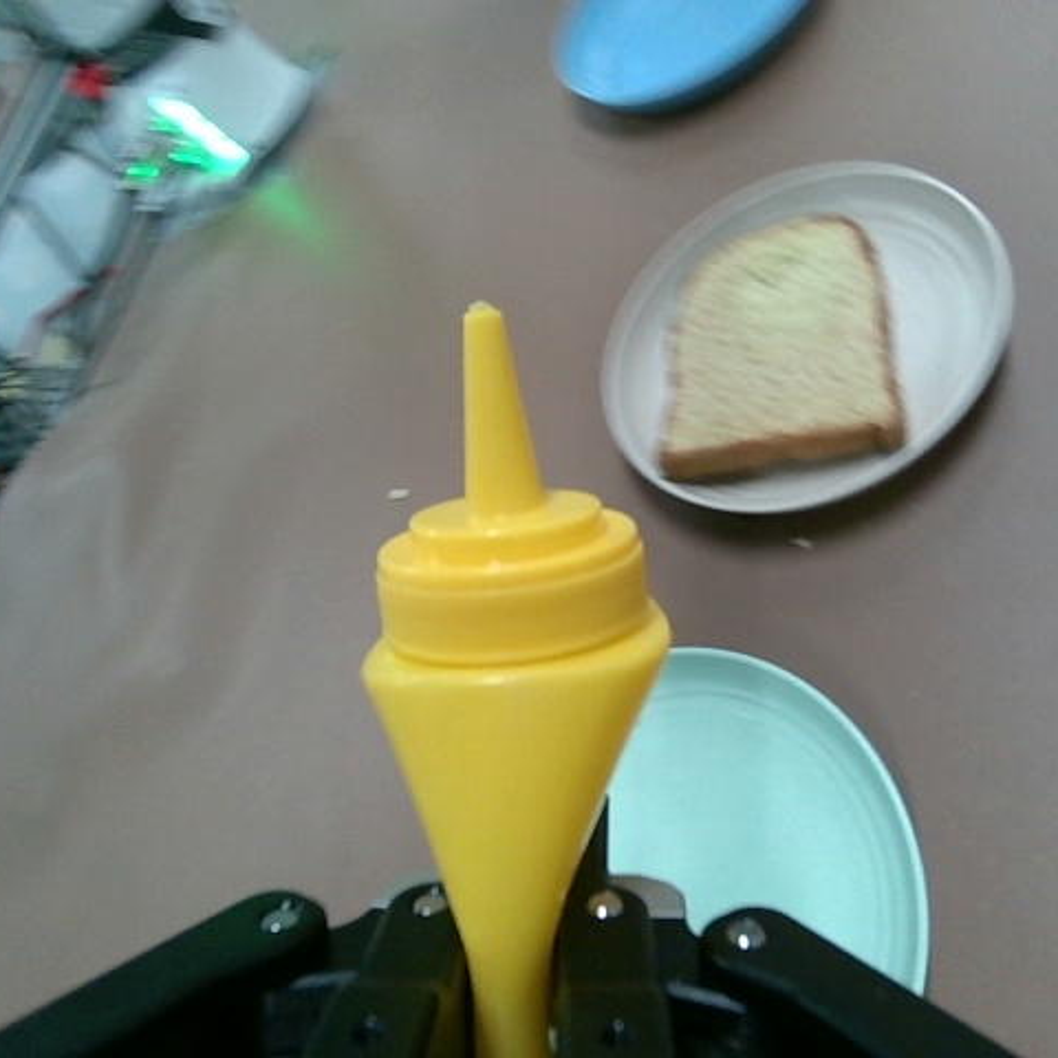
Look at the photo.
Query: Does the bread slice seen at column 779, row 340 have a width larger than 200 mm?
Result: nope
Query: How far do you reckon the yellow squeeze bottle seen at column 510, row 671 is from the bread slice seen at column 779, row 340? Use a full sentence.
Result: The distance of the yellow squeeze bottle seen at column 510, row 671 from the bread slice seen at column 779, row 340 is about 347 mm.
